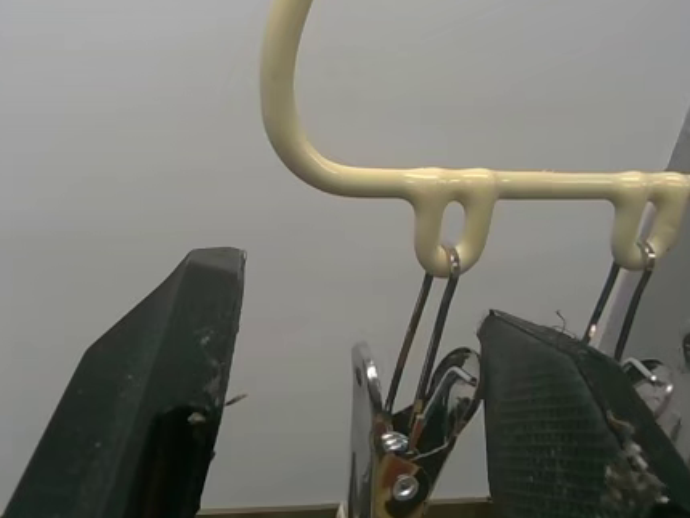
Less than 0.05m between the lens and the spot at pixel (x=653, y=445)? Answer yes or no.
No.

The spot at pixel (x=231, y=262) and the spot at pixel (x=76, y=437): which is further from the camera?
The more distant is the spot at pixel (x=231, y=262).

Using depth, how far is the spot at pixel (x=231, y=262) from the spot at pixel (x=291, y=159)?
I'd say 0.065m.

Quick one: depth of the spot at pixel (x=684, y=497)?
It's about 0.062m away.

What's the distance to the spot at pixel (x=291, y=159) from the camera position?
It's about 0.149m away.

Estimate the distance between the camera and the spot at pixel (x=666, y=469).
Roughly 0.066m from the viewpoint.

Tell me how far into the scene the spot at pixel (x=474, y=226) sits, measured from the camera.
Maybe 0.172m.

